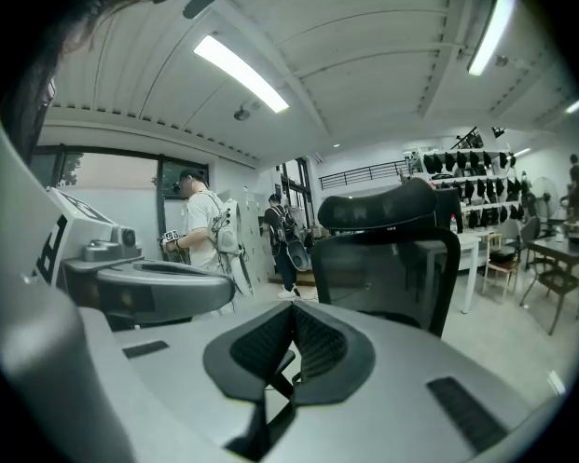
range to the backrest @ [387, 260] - 40.7 centimetres
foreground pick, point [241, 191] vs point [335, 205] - point [335, 205]
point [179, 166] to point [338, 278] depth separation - 151.4 centimetres
